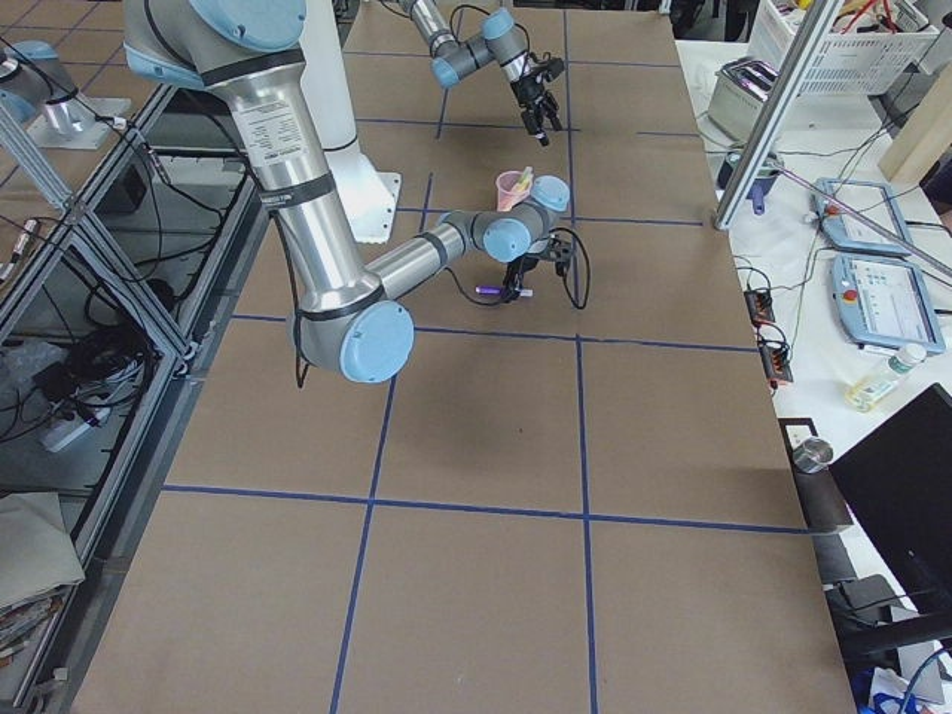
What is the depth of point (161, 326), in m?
2.006
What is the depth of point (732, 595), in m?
0.931
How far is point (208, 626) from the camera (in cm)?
90.4
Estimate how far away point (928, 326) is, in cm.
134.9
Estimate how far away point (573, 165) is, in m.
1.596
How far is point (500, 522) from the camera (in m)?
1.001
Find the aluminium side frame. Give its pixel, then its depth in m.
(118, 278), 1.749 m
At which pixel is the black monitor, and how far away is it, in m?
(897, 481), 0.856 m
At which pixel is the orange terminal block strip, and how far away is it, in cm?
(774, 356), 129.4 cm
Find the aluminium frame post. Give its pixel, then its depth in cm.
(760, 155), 124.2 cm
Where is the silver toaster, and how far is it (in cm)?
(741, 88), 174.5 cm
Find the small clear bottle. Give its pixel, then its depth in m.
(866, 390), 1.208 m
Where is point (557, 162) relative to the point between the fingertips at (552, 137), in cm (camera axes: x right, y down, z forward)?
3.6, 1.1, 16.3
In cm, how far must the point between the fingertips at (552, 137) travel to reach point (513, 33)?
26.4
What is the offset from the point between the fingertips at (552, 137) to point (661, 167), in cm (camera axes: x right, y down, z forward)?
33.5, 3.0, 14.7
